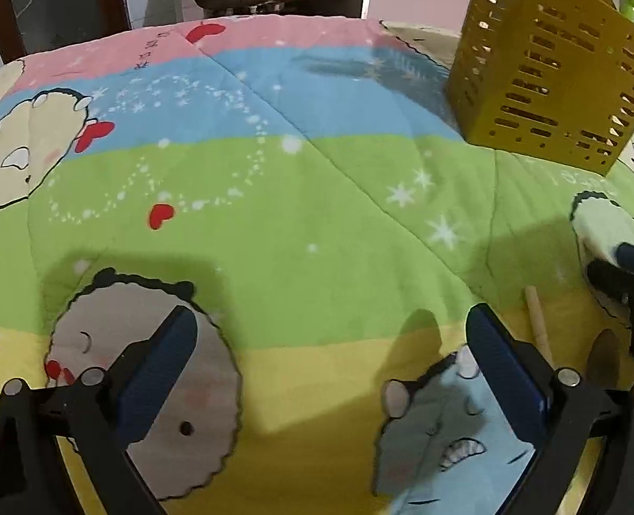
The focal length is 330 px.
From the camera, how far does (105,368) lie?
4.35 inches

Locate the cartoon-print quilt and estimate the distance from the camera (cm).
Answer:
(309,197), 15.9 cm

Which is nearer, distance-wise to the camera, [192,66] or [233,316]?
[233,316]

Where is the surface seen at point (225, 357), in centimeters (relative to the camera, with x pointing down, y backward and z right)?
(3.9, -12.0, -3.5)

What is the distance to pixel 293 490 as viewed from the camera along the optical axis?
0.314ft

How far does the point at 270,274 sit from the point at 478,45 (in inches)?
7.64

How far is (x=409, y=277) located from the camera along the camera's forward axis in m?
0.141

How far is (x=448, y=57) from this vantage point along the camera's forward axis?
24.5 cm

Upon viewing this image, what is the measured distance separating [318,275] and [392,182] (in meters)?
0.067

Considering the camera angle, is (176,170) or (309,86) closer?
(176,170)

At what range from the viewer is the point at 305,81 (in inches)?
8.20

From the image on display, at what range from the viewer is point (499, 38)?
13.6 cm

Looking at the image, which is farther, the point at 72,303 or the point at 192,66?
the point at 192,66

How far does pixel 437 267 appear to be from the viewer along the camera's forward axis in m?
0.144

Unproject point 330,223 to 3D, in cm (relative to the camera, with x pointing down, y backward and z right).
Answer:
(-1.6, -15.3, 0.6)

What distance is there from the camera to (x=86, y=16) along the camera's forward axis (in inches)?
32.23

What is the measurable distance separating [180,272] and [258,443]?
3.07 inches

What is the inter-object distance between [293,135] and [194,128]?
0.062 meters
